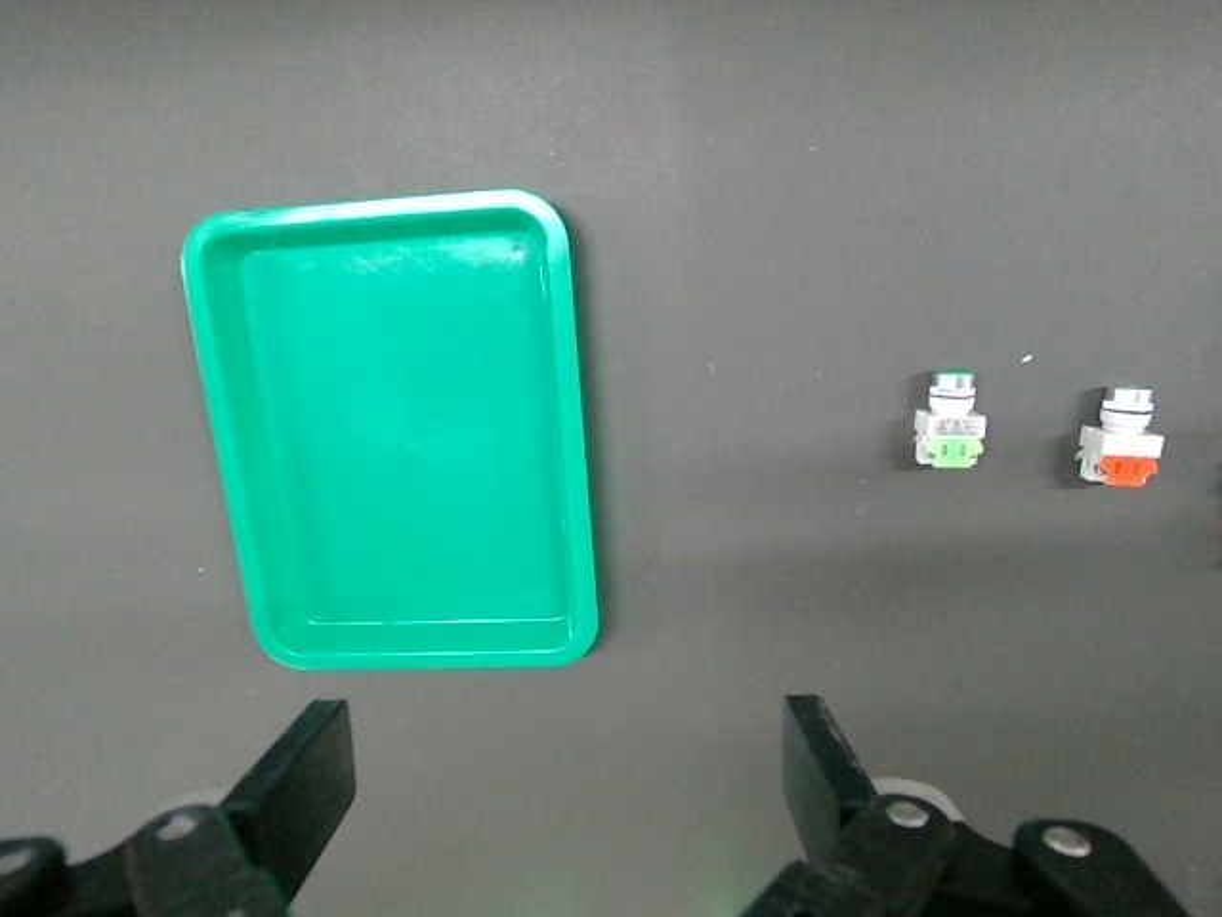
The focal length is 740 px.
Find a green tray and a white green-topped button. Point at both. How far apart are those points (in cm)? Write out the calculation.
Green tray: at (569, 386), depth ≈ 49.0 cm
White green-topped button: at (949, 426), depth ≈ 47.6 cm
Offset across the image ≈ 24.8 cm
Depth offset = 49.0 - 47.6 = 1.4 cm
Distance = √(offset across the image² + depth offset²) = √(24.8² + 1.4²) = 24.8 cm
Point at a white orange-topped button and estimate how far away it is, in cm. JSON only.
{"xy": [1125, 440], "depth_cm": 46.9}
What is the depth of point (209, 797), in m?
0.63
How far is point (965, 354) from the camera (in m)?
0.49
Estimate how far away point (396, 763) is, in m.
0.61
